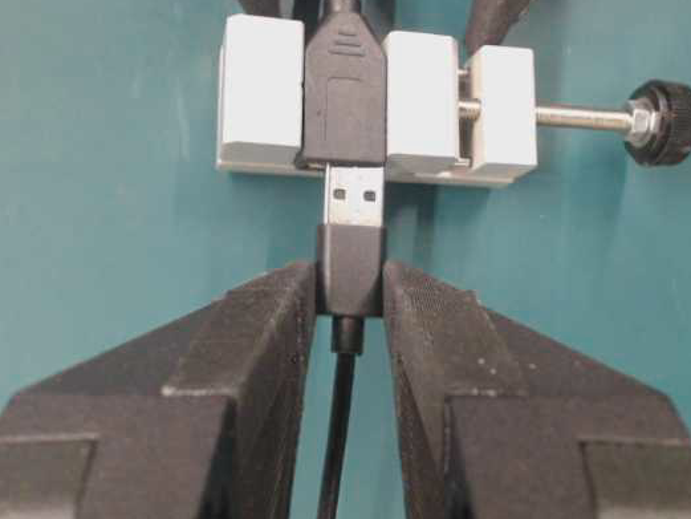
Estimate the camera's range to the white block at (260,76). 16.9 centimetres.
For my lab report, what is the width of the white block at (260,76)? 1.6 centimetres.
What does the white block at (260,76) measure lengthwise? 3.1 centimetres.
